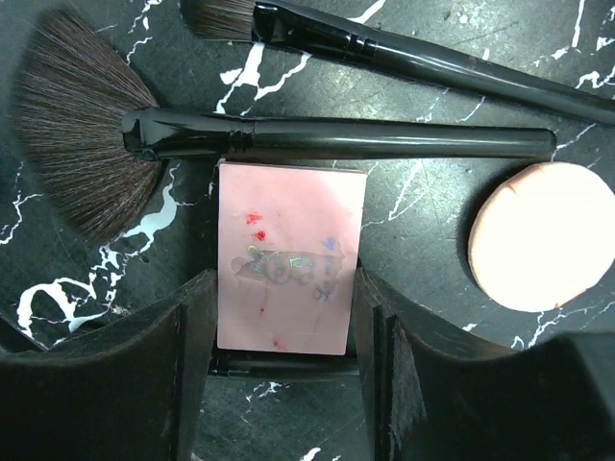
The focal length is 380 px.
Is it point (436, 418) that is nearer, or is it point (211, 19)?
point (436, 418)

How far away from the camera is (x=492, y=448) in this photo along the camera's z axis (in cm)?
5.0

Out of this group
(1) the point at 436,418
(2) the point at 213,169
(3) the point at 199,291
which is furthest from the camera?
(2) the point at 213,169

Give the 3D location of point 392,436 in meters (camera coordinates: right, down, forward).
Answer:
(0.020, 0.048, 0.089)

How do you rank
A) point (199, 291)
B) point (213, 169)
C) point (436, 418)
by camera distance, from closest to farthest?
point (436, 418)
point (199, 291)
point (213, 169)

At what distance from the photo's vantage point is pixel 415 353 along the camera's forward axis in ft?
0.232

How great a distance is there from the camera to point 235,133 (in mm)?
127

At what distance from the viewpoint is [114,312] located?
15.6cm

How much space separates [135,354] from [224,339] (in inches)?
3.22

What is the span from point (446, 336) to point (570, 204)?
98 mm

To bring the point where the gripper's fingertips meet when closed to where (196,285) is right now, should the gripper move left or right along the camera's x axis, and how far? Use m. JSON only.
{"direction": "left", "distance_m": 0.027}

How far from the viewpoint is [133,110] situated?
12.5 centimetres

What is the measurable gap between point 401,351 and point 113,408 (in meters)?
0.055

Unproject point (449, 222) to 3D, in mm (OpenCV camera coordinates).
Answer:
(56, -5, 151)

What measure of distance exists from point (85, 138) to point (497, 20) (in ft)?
0.482

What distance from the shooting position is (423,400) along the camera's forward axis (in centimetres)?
6.6

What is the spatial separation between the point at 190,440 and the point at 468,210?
0.412ft

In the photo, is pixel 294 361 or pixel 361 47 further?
pixel 294 361

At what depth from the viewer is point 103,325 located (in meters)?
0.157

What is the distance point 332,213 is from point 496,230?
0.204ft

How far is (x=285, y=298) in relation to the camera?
0.474 ft

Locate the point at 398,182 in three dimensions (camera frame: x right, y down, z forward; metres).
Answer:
(0.035, -0.020, 0.145)

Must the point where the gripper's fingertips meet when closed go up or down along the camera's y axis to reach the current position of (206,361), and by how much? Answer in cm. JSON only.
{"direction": "down", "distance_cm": 2.4}

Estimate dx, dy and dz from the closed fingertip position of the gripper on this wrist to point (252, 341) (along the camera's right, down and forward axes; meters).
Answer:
(-0.014, 0.026, 0.000)

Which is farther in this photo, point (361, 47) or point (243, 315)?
point (243, 315)

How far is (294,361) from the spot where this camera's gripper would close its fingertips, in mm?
38

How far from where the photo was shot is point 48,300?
153mm
